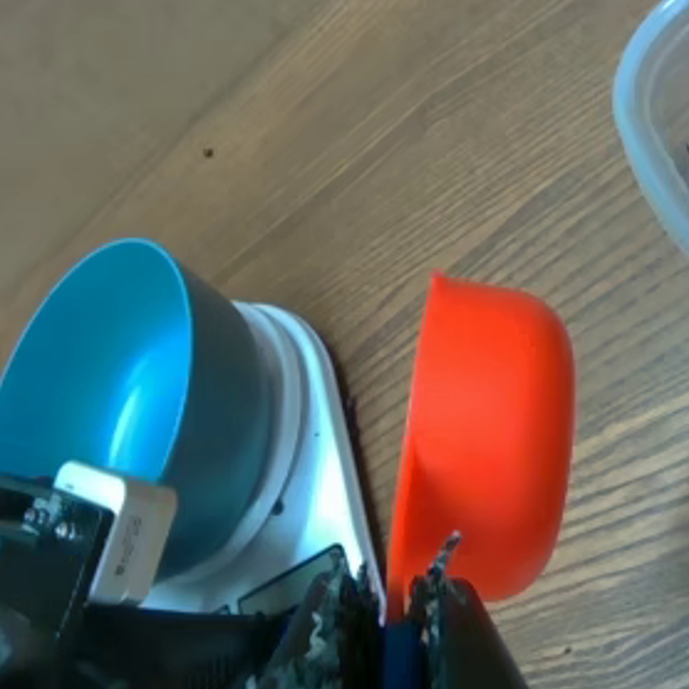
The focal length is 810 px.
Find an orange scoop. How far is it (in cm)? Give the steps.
Position in the image: (489, 430)
Edge pixels: (406, 444), (568, 467)
Apparent span = √((568 - 406)² + (467 - 444)²) = 164 px
True span ≈ 2.7 cm
Distance from the camera = focal length · true span / apparent span = 810 · 2.7 / 164 = 13.3 cm
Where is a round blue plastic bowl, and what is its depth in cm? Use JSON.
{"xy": [137, 385], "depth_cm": 43.4}
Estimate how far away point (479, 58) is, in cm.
43.1
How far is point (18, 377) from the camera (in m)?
0.414
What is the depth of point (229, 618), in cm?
33.7
